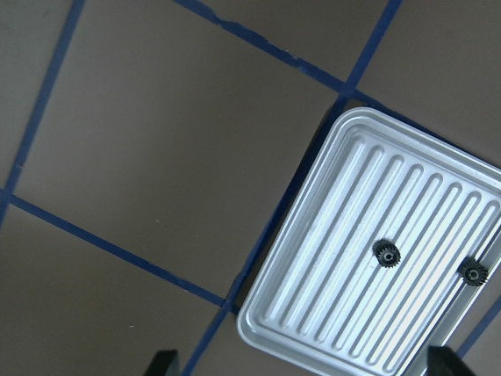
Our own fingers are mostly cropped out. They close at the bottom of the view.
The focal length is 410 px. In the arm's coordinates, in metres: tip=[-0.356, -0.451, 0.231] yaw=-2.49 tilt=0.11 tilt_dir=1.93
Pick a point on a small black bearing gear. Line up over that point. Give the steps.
Small black bearing gear: pixel (388, 255)
Where the gripper would land: (291, 218)
Offset right in the image ≈ 0.093 m
Offset up in the image ≈ -0.040 m
Image right, in the arm's axes = (cos(yaw), sin(yaw)) = (cos(-2.49), sin(-2.49)) = (-0.795, -0.606)
Image up, in the arm's axes = (-sin(yaw), cos(yaw)) = (0.606, -0.795)
Move = offset right × image right + offset up × image up = 0.093 × (-0.795, -0.606) + (-0.040) × (0.606, -0.795) = (-0.098, -0.025) m
New position = tip + move = (-0.356, -0.451) + (-0.098, -0.025) = (-0.454, -0.476) m
Length of the move = √((-0.098)² + (-0.025)²) = 0.101 m
Lined up before the move (within 0.02 m)? 0.101 ≥ 0.02, so no
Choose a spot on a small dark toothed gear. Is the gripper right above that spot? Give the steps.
Small dark toothed gear: pixel (474, 272)
Where the gripper would land: (291, 218)
Offset right in the image ≈ 0.174 m
Offset up in the image ≈ -0.056 m
Image right, in the arm's axes = (cos(yaw), sin(yaw)) = (cos(-2.49), sin(-2.49)) = (-0.795, -0.606)
Image up, in the arm's axes = (-sin(yaw), cos(yaw)) = (0.606, -0.795)
Move = offset right × image right + offset up × image up = 0.174 × (-0.795, -0.606) + (-0.056) × (0.606, -0.795) = (-0.172, -0.061) m
New position = tip + move = (-0.356, -0.451) + (-0.172, -0.061) = (-0.528, -0.512) m
Length of the move = √((-0.172)² + (-0.061)²) = 0.182 m
Lined up (within 0.02 m)? 0.182 ≥ 0.02, so no
